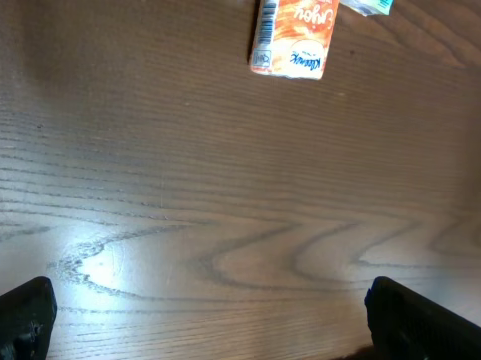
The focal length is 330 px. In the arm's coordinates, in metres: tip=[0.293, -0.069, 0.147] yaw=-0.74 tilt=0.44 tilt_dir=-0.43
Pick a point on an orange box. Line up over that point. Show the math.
Orange box: pixel (296, 21)
Spot straight below the gripper: (115, 161)
Error right in the picture ≈ 0.121 m
Error up in the picture ≈ 0.096 m
Picture right, in the arm's axes = (cos(yaw), sin(yaw)) = (cos(-0.74), sin(-0.74)) = (0.738, -0.674)
Picture up, in the arm's axes = (-sin(yaw), cos(yaw)) = (0.674, 0.738)
Move = error right × picture right + error up × picture up = 0.121 × (0.738, -0.674) + 0.096 × (0.674, 0.738) = (0.154, -0.011) m
New position = tip + move = (0.293, -0.069) + (0.154, -0.011) = (0.447, -0.080) m
Length of the move = √(0.154² + (-0.011)²) = 0.154 m
Lined up before moving (within 0.02 m)? 0.154 ≥ 0.02, so no
